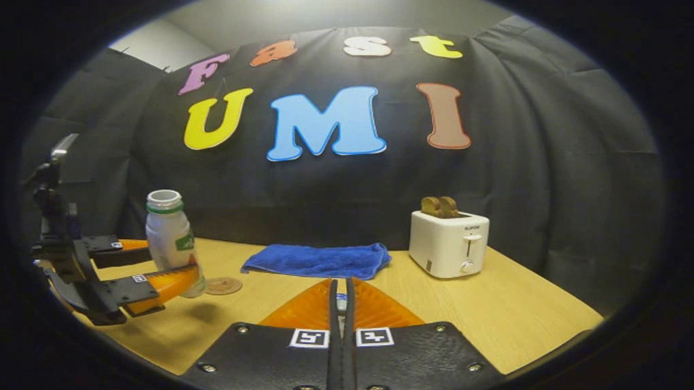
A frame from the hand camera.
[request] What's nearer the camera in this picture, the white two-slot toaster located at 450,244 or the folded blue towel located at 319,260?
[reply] white two-slot toaster
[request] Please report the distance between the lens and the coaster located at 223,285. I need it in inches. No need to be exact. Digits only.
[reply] 14
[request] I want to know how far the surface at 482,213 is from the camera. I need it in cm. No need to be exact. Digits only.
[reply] 58
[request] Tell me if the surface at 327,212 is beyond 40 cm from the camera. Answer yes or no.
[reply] Yes
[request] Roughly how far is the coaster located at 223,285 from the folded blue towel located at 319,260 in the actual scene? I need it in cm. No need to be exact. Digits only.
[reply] 23
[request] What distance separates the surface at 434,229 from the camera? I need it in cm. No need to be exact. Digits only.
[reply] 42
